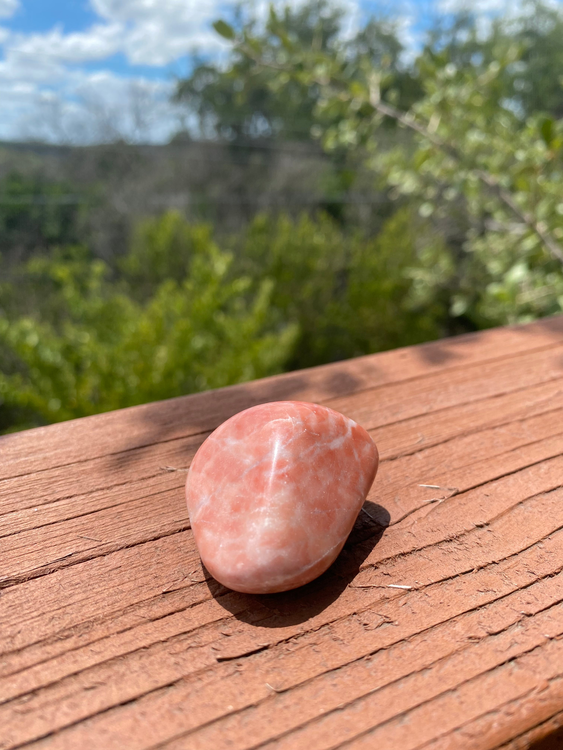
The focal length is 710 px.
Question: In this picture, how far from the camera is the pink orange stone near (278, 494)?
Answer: approximately 12.1 centimeters

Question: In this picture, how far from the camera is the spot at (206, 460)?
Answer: approximately 13.0 centimeters

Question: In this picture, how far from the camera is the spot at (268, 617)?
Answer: approximately 11.4 centimeters

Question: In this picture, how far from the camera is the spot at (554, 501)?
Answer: approximately 13.6 centimeters

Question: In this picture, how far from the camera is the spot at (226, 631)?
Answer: approximately 11.1 centimeters

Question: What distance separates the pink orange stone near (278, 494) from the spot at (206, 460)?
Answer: approximately 1.7 centimeters

